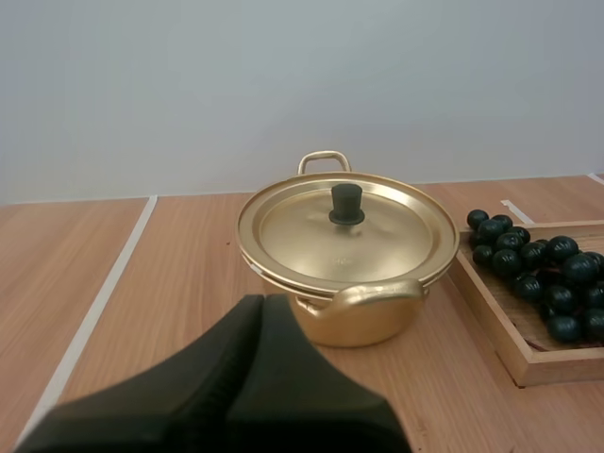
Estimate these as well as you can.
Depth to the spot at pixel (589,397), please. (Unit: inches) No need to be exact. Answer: Close to 9 inches.
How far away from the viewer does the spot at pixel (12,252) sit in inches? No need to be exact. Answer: 15 inches, roughly.
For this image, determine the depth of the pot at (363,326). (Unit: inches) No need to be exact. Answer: Somewhere near 10 inches.
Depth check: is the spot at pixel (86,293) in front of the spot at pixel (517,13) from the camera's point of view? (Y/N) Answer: Y.
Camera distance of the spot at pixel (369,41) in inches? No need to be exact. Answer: It's roughly 16 inches from the lens.
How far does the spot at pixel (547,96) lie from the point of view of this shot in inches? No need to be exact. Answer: Around 18 inches.
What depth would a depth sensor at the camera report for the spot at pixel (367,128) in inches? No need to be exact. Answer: Its depth is about 18 inches.
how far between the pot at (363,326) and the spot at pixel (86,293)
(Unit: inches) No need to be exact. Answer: 10 inches
